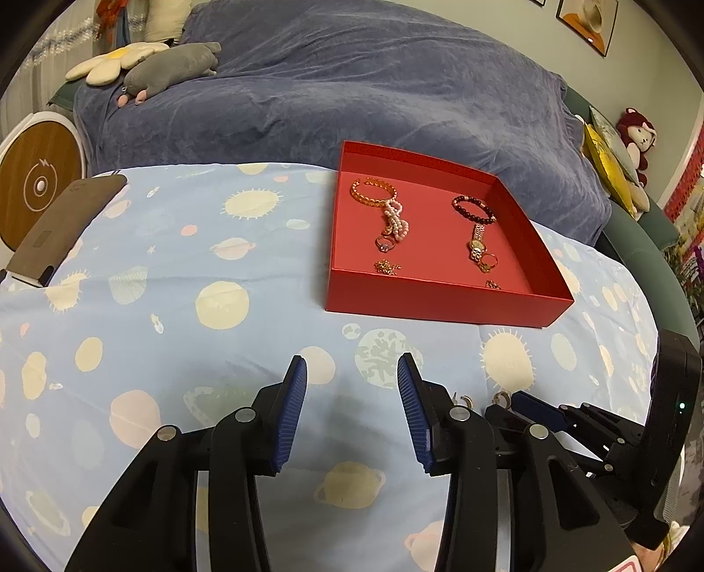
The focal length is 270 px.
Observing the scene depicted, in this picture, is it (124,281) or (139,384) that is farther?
(124,281)

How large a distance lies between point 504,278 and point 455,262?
0.217 ft

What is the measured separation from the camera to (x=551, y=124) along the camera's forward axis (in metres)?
0.867

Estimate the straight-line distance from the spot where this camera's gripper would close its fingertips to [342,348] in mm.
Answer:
68

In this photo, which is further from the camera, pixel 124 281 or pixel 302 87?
pixel 302 87

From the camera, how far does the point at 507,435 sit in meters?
0.073

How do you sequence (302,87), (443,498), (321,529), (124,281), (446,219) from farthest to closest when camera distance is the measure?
(302,87) → (446,219) → (124,281) → (443,498) → (321,529)

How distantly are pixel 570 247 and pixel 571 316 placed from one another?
201 millimetres

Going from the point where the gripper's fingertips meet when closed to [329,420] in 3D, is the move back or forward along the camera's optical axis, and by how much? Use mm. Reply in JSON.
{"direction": "forward", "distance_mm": 33}

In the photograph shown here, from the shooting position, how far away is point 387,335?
0.694 feet

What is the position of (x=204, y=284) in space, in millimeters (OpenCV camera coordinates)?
(-125, -9, 206)

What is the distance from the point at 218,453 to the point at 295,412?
0.135ft

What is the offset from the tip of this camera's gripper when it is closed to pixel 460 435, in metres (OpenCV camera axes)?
(0.032, 0.007, -0.061)

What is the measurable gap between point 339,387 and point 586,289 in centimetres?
41.6

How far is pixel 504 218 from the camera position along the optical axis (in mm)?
334

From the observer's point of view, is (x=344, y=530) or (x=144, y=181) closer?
(x=344, y=530)

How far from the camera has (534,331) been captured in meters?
0.244

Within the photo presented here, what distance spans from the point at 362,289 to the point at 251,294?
9.1cm

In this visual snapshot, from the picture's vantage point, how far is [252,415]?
7.7 cm

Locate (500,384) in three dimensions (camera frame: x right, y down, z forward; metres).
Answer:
(0.125, 0.076, 0.201)

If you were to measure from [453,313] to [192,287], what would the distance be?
222mm

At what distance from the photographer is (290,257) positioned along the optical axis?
24.1 cm

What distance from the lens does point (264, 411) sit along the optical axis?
0.083 meters

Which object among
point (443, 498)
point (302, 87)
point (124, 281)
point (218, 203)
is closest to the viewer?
point (443, 498)

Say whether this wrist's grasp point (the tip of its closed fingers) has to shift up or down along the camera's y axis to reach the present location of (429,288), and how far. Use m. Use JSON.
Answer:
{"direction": "up", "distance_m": 0.040}

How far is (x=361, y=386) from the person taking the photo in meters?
0.183

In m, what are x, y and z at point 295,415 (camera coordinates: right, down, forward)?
(-0.022, 0.046, 0.097)
